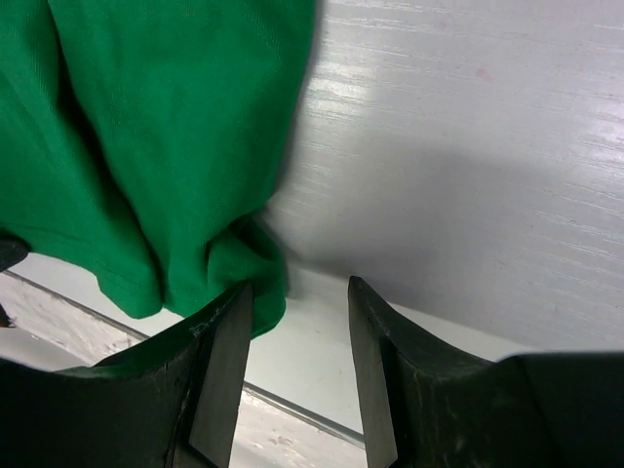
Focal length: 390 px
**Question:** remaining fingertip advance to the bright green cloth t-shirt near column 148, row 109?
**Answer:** 3.6cm

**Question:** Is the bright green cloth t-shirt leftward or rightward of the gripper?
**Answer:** left

